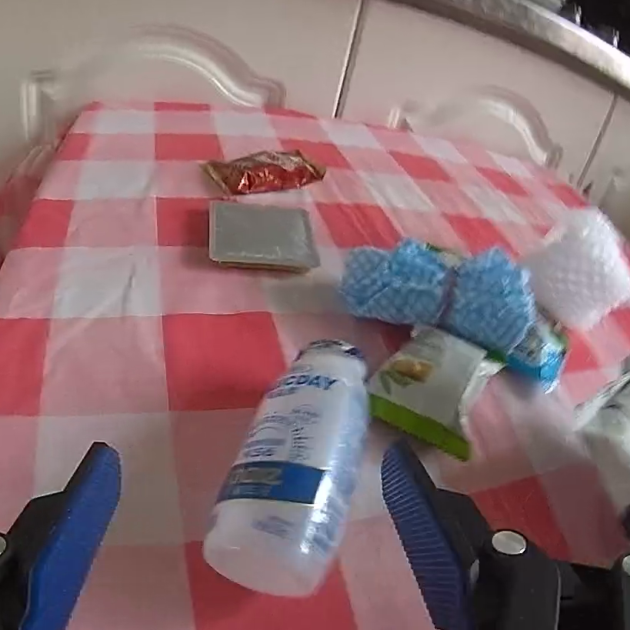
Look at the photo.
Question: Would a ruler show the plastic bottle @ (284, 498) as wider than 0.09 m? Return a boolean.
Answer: false

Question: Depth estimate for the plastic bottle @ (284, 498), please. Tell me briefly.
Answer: The plastic bottle @ (284, 498) lies at roughly 5.0 in from the camera.

